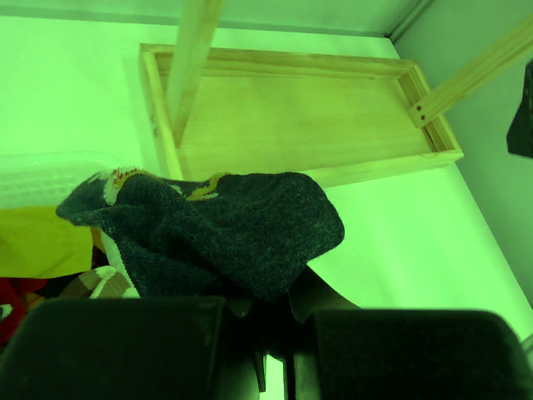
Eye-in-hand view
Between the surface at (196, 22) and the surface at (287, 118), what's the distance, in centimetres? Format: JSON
{"result_cm": 29.5}

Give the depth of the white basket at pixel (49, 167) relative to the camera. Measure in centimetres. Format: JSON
{"result_cm": 29.7}

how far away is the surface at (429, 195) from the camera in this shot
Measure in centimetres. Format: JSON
{"result_cm": 63.4}

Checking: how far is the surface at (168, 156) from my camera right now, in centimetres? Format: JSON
{"result_cm": 39.9}

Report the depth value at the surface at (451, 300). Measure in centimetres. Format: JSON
{"result_cm": 55.7}

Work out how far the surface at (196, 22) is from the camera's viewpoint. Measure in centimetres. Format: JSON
{"result_cm": 28.0}

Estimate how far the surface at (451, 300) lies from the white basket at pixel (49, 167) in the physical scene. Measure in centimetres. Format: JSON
{"result_cm": 61.2}

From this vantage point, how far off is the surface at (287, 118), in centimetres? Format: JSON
{"result_cm": 55.9}

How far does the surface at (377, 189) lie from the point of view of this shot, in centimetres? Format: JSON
{"result_cm": 58.5}

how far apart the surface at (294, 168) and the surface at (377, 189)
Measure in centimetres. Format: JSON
{"result_cm": 16.8}

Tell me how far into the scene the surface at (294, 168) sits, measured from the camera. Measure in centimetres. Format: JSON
{"result_cm": 52.7}

